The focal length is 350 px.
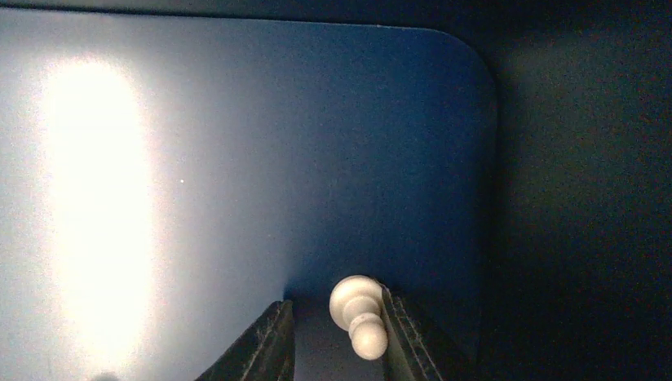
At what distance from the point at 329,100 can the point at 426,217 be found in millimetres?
41

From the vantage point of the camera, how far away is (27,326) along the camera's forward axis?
9.1cm

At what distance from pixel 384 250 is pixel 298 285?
0.085ft

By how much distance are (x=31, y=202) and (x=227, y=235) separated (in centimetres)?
4.8

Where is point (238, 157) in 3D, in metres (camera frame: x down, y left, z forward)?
(-0.009, 0.025, 0.091)

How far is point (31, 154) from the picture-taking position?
8.5cm

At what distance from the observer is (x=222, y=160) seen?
0.296 ft

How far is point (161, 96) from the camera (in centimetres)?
8.7

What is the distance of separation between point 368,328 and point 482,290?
0.044m

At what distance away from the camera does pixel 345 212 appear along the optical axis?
95mm

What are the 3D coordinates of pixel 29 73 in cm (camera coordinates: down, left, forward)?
(-2.8, 7.3, 8.3)

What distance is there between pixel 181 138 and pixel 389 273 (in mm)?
66

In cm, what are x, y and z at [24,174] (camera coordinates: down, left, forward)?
(-0.4, 7.7, 8.6)

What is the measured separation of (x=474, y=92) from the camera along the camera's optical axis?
9.4cm

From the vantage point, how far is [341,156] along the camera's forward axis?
93 millimetres

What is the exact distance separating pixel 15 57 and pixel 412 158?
99mm

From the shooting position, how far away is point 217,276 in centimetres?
9.4

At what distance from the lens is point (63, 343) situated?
0.093 m
